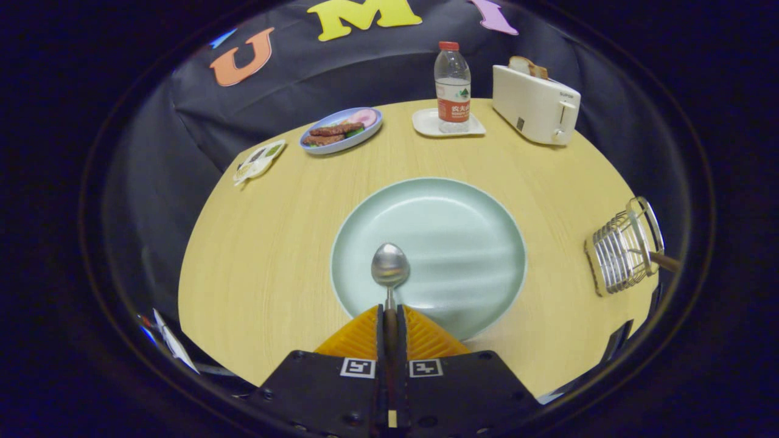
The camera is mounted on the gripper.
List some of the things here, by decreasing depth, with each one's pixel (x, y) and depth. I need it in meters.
blue oval plate: [337, 117], 0.454 m
white square plate: [426, 121], 0.388 m
brown sausage: [344, 128], 0.377 m
light green plate: [465, 253], 0.208 m

